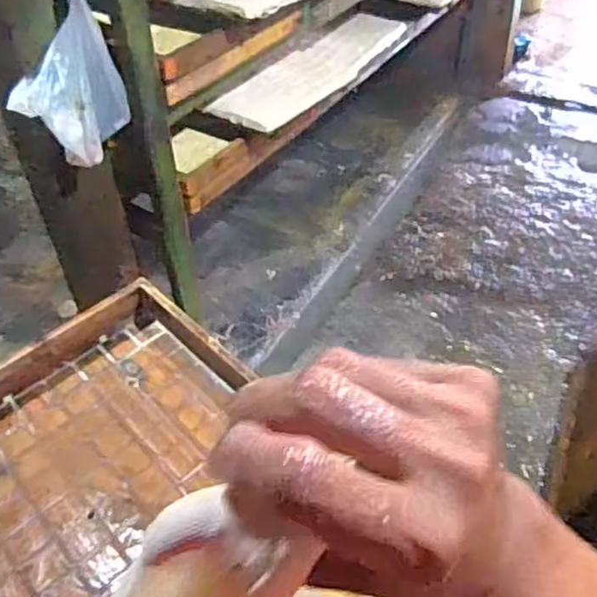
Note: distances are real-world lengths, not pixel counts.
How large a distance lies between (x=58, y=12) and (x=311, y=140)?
1520mm

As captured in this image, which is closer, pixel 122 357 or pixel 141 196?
pixel 122 357

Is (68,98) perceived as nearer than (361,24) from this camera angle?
Yes

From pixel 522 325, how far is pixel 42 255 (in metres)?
1.71

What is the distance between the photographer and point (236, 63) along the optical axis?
5.488 ft

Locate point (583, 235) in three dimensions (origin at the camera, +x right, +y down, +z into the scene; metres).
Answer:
(1.069, -0.238, 2.377)

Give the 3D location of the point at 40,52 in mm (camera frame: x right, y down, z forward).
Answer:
(-539, -516, 1329)

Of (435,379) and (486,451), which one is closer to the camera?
(486,451)

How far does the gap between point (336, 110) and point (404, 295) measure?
3.127ft

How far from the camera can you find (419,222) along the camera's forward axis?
2.52m

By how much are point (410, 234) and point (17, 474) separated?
1.74m

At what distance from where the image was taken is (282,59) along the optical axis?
81.12 inches

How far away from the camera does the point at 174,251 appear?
1.78 meters

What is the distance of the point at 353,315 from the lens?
7.098 feet

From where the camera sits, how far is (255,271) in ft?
8.01

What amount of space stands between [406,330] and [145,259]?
0.85 m

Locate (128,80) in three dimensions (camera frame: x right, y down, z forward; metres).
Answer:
(-0.383, -0.495, 1.436)

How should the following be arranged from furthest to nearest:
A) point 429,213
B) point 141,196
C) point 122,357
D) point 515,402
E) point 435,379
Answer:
point 429,213 → point 515,402 → point 141,196 → point 122,357 → point 435,379

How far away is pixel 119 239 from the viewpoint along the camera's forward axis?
1771 millimetres

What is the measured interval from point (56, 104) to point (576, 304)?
169.7 centimetres

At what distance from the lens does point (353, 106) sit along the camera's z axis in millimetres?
2742

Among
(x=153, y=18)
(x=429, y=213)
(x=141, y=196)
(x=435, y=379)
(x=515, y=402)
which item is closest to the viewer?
(x=435, y=379)

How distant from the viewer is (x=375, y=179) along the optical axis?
2.88 meters
